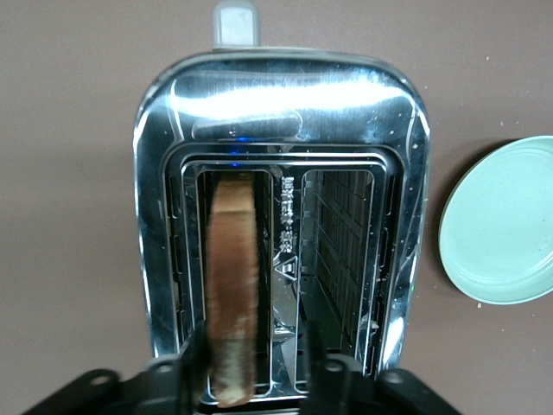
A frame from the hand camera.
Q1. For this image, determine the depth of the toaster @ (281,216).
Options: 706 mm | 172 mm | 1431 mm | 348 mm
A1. 172 mm

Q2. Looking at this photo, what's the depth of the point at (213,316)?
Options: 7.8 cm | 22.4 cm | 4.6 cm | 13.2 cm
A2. 13.2 cm

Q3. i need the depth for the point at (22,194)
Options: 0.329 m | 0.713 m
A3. 0.329 m

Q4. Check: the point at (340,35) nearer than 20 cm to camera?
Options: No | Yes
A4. No

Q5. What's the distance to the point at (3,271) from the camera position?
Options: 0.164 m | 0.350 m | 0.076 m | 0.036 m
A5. 0.350 m

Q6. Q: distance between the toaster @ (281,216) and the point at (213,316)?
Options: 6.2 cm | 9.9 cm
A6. 6.2 cm

